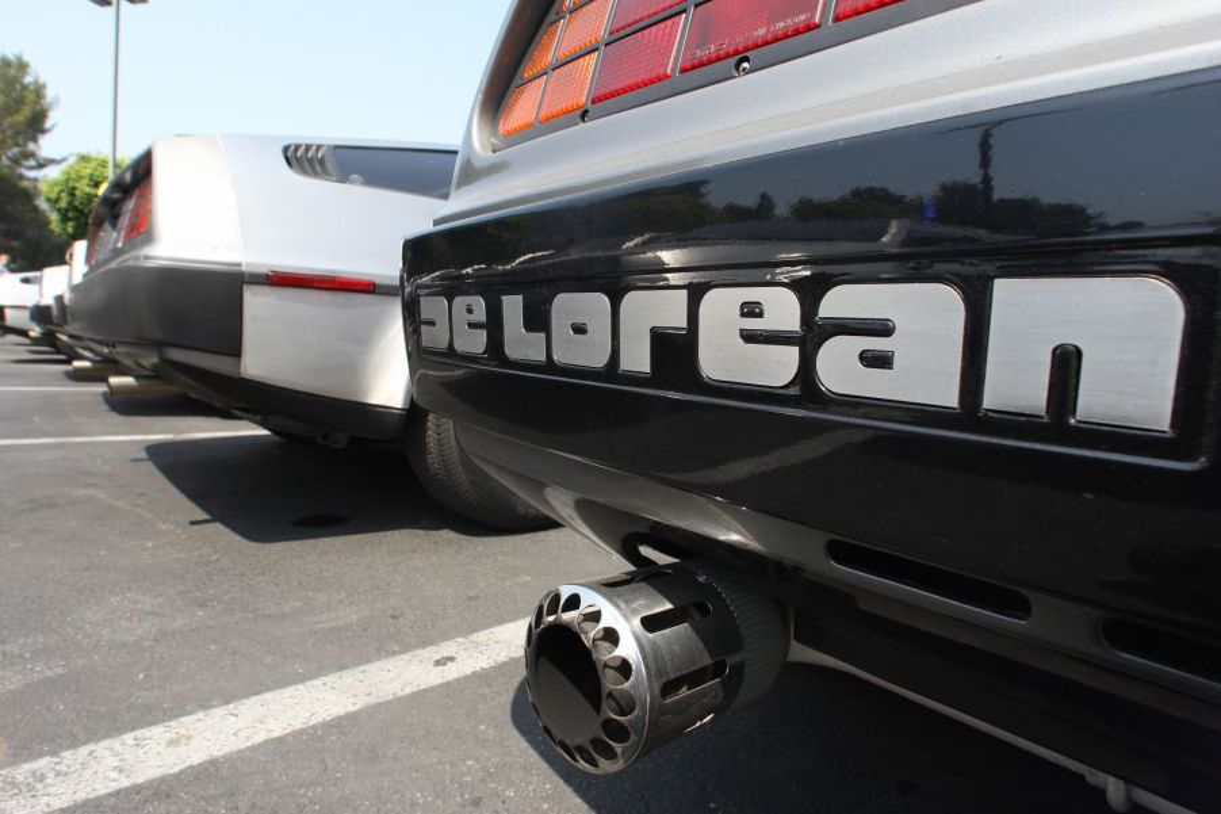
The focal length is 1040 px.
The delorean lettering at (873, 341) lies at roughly four hundred ninety millimetres from the camera.
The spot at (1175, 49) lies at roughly four hundred sixteen millimetres from the camera.
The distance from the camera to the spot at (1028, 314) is four hundred forty-four millimetres.
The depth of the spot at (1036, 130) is four hundred forty-five millimetres.
